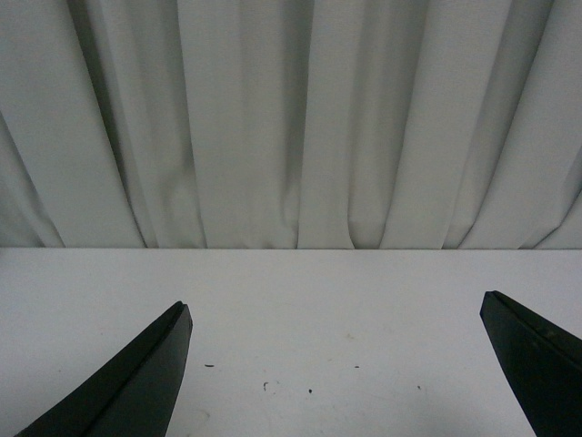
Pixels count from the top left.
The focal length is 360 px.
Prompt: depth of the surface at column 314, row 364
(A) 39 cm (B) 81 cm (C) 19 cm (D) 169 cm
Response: (A)

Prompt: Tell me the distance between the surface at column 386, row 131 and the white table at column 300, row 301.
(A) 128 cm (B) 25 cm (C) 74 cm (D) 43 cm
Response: (B)

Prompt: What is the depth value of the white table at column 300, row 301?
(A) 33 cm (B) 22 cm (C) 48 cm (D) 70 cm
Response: (C)

